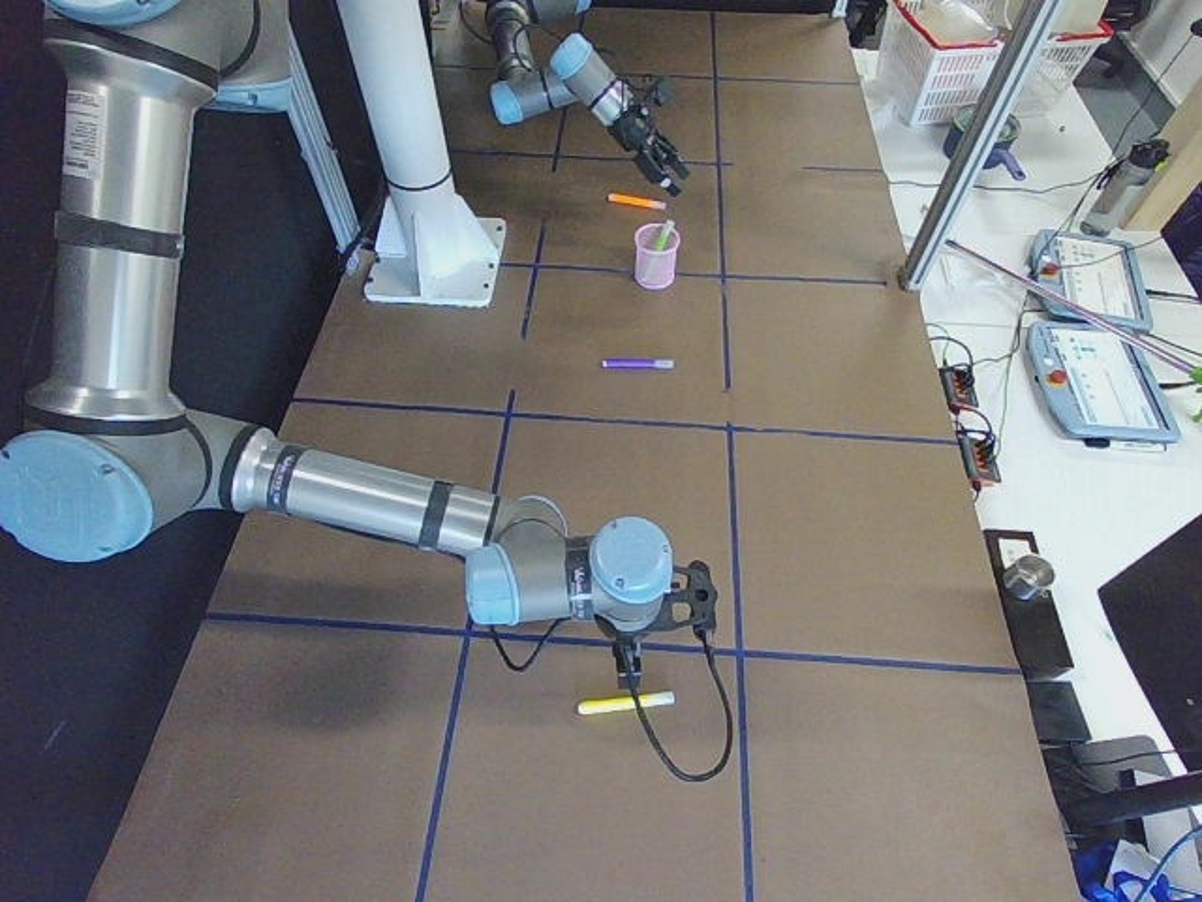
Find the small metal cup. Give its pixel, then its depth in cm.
(1030, 575), 109.3 cm
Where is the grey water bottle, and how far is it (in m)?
(1122, 185), 1.583 m
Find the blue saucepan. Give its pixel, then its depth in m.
(1000, 158), 1.766 m
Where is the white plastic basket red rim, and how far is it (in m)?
(938, 59), 1.802 m
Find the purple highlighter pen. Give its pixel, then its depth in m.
(607, 363), 1.319 m
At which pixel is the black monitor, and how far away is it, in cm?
(1155, 604), 90.5 cm
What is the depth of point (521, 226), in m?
1.558
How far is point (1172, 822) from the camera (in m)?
0.948
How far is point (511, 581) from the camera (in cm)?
63.2
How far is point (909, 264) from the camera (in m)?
1.417
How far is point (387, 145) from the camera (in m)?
1.211
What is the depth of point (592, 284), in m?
1.447
